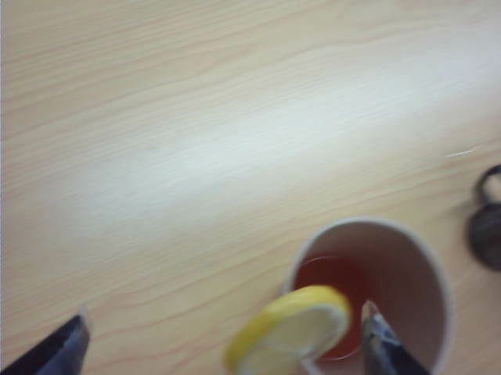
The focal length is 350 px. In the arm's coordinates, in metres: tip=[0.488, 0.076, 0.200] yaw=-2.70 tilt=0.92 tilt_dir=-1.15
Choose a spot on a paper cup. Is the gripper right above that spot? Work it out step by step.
Paper cup: pixel (426, 285)
Going straight down, the gripper lands at: (227, 333)
Offset right in the picture ≈ 0.089 m
Offset up in the picture ≈ 0.024 m
Picture right, in the arm's axes = (cos(yaw), sin(yaw)) = (cos(-2.70), sin(-2.70)) = (-0.904, -0.427)
Picture up, in the arm's axes = (-sin(yaw), cos(yaw)) = (0.427, -0.904)
Move = offset right * picture right + offset up * picture up = 0.089 * (-0.904, -0.427) + 0.024 * (0.427, -0.904) = (-0.070, -0.060) m
Target = tip + move = (0.488, 0.076) + (-0.070, -0.060) = (0.418, 0.016) m
Length of the move = sqrt((-0.070)^2 + (-0.060)^2) = 0.092 m
Lined up (within 0.02 m)? 0.092 >= 0.02, so no
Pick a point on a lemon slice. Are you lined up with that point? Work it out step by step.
Lemon slice: pixel (290, 331)
Going straight down, the gripper lands at: (227, 333)
Offset right in the picture ≈ 0.023 m
Offset up in the picture ≈ 0.001 m
Picture right, in the arm's axes = (cos(yaw), sin(yaw)) = (cos(-2.70), sin(-2.70)) = (-0.904, -0.427)
Picture up, in the arm's axes = (-sin(yaw), cos(yaw)) = (0.427, -0.904)
Move = offset right * picture right + offset up * picture up = 0.023 * (-0.904, -0.427) + 0.001 * (0.427, -0.904) = (-0.020, -0.011) m
Target = tip + move = (0.488, 0.076) + (-0.020, -0.011) = (0.468, 0.065) m
Length of the move = sqrt((-0.020)^2 + (-0.011)^2) = 0.023 m
Lined up (within 0.02 m)? 0.023 >= 0.02, so no
